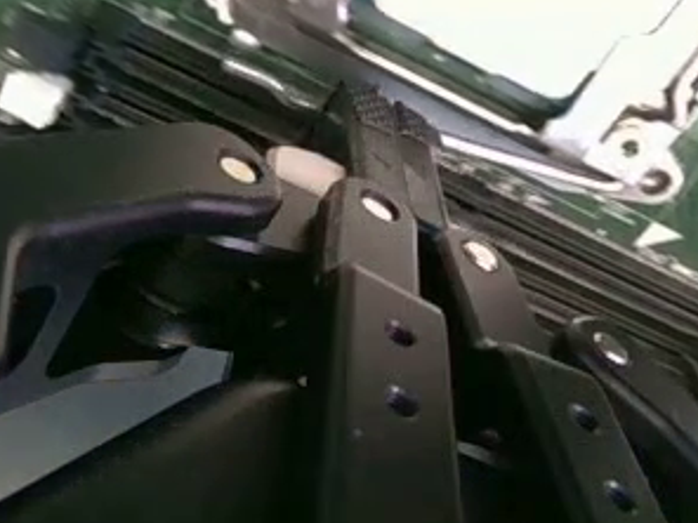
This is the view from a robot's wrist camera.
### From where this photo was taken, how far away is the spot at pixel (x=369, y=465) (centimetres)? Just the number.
7.4

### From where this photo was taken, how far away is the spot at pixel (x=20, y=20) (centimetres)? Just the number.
13.9

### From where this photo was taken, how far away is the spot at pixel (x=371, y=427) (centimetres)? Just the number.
7.9

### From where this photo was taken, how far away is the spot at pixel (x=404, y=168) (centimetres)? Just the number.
13.7

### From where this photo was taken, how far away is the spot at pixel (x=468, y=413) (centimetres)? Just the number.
10.5

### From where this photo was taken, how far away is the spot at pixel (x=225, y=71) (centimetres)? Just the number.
15.8

